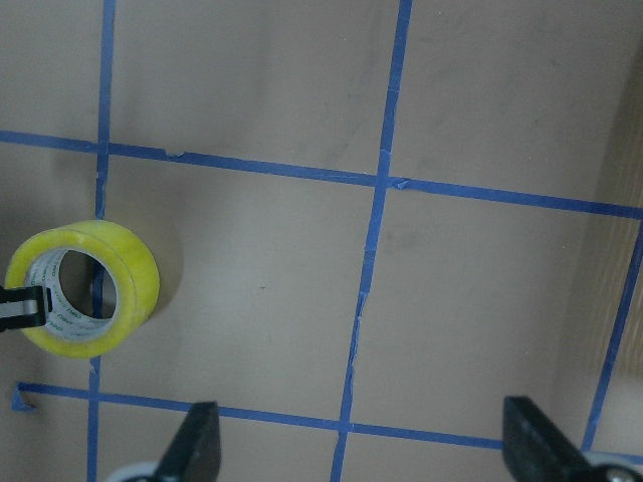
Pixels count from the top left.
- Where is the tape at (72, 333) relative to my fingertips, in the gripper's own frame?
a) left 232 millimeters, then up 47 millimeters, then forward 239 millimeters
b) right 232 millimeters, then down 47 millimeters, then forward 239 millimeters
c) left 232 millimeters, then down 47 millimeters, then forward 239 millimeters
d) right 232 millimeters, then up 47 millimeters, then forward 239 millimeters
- c
